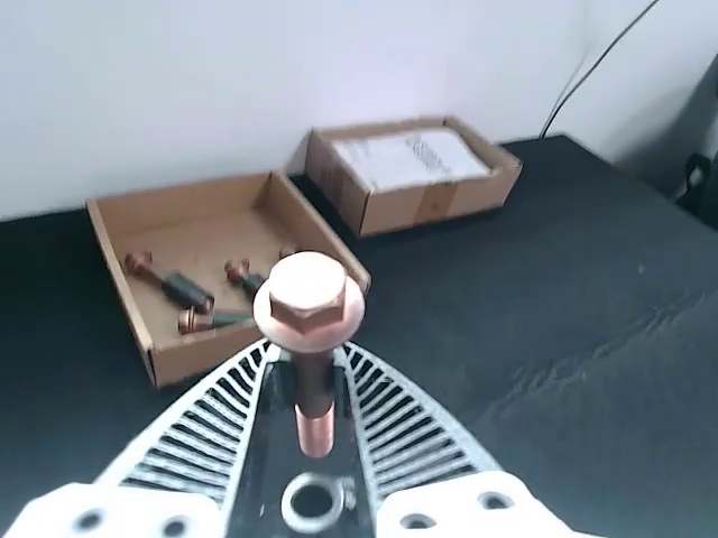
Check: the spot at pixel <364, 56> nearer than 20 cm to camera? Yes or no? no
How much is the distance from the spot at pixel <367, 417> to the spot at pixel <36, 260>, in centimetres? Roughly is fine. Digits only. 34
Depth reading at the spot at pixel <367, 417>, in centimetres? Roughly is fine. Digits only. 9
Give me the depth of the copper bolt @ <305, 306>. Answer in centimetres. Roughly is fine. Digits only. 9
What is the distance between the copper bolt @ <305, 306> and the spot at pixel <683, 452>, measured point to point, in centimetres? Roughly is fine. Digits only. 37
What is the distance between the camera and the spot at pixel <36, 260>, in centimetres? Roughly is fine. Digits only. 35
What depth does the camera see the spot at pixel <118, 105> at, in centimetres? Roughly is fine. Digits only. 36
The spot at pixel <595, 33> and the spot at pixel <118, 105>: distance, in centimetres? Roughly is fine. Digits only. 52
